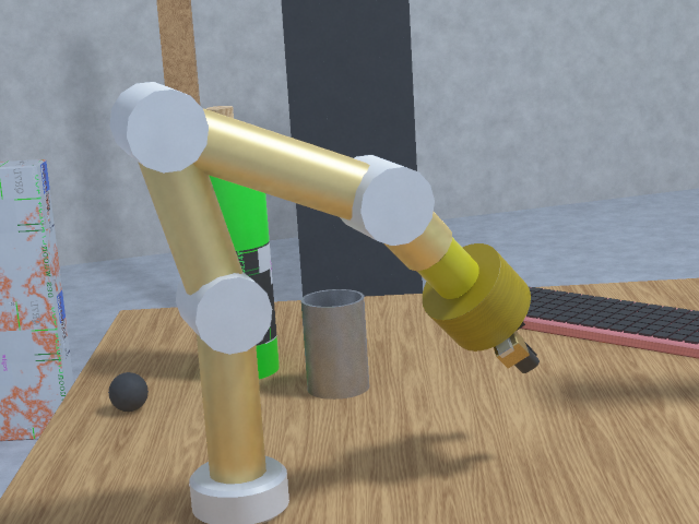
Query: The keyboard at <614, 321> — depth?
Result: 151 cm
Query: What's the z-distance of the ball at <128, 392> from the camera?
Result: 133 cm
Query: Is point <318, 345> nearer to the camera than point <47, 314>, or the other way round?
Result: point <318, 345>
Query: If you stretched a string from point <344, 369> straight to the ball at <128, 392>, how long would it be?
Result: 23 cm
